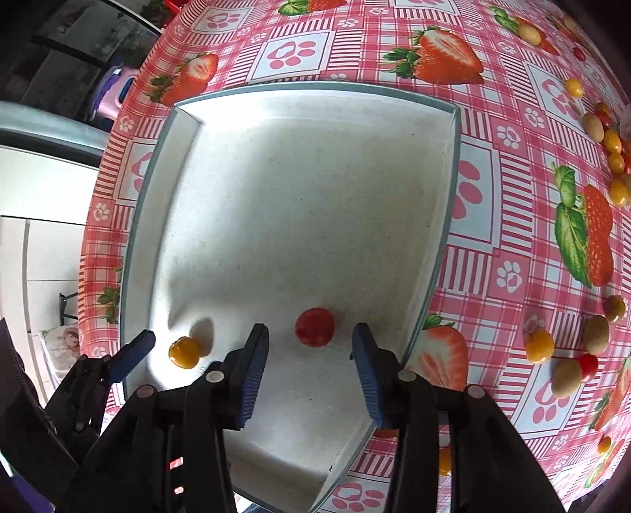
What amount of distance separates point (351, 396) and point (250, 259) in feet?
0.351

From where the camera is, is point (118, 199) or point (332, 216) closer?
point (332, 216)

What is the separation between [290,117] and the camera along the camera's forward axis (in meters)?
0.146

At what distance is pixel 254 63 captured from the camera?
0.536 ft

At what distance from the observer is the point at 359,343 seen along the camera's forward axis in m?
0.108

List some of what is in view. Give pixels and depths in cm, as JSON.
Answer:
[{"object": "orange fruit", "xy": [184, 352], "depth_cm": 14.8}, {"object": "box", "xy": [299, 197], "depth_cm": 14.3}, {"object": "small red fruit", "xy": [314, 328], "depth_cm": 12.7}]

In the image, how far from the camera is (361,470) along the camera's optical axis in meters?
0.130

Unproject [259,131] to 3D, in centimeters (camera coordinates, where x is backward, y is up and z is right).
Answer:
(-15.4, 10.0, -3.6)

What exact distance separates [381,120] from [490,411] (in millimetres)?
153

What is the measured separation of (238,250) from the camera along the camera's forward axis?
156 millimetres

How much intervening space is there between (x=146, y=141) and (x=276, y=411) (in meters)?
0.274

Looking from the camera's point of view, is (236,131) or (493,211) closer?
(493,211)

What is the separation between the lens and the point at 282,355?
14.5 centimetres

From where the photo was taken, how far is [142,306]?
178 mm

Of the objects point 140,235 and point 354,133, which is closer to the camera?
point 354,133

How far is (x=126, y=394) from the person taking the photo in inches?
6.53

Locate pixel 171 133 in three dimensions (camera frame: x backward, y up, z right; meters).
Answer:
(-0.151, 0.110, -0.112)

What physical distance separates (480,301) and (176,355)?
7.83 inches
